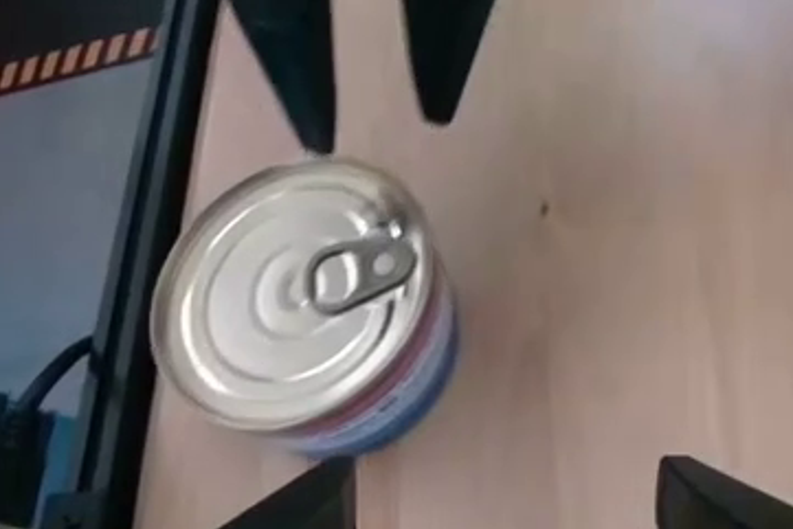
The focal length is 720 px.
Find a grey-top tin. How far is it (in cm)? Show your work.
Pixel: (284, 325)
Edge pixels: (188, 396), (400, 185)
Apparent size = sqrt((400 - 188)^2 + (396 - 185)^2) = 299 px
True size: about 8.1 cm
Distance = focal length * true size / apparent size = 720 * 8.1 / 299 = 19.5 cm
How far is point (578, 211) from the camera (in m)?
0.230
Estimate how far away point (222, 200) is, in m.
0.209
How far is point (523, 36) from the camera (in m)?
0.265
